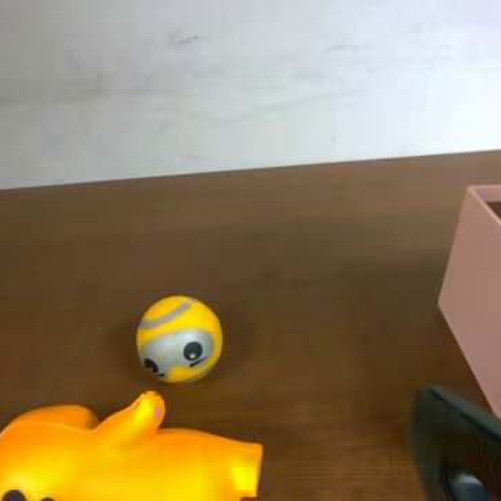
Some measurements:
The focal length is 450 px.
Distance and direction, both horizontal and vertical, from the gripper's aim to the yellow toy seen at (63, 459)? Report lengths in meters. 0.064 metres left / 0.110 metres down
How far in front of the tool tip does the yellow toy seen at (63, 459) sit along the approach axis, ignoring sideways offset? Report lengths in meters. about 0.077 metres
